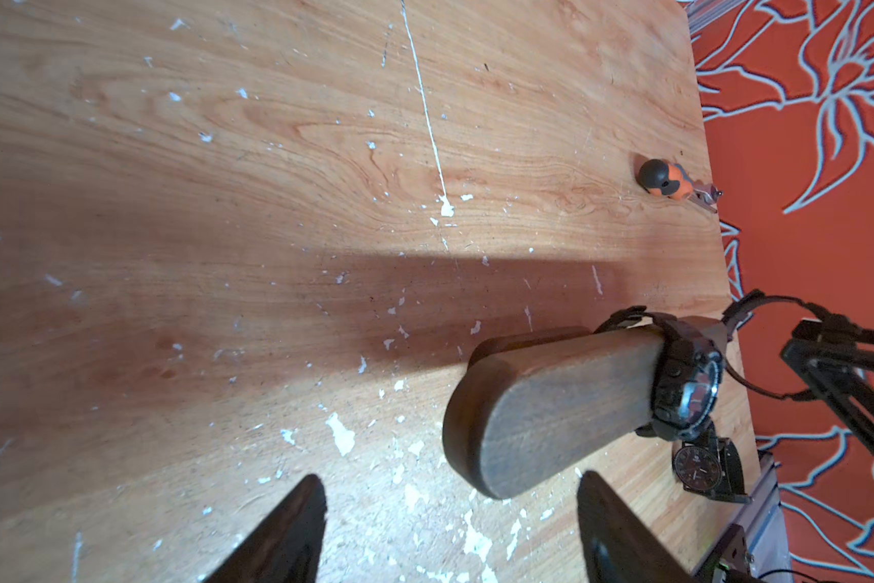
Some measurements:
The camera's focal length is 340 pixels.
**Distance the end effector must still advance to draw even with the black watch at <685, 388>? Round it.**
Roughly 8 centimeters.

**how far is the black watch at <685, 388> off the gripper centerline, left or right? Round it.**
13 centimeters to the right, approximately.

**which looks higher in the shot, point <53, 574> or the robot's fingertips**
The robot's fingertips are higher in the shot.

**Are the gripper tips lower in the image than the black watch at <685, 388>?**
Yes.

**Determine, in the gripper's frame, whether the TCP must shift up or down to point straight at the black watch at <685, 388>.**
It's down.

